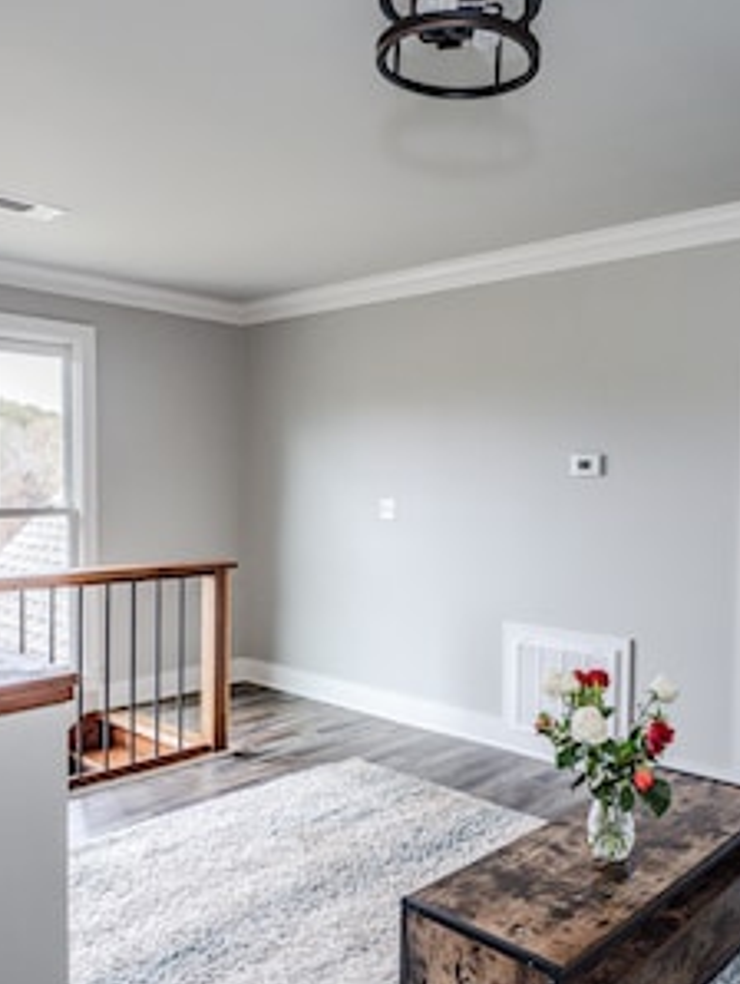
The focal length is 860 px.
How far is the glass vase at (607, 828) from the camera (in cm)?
217.6
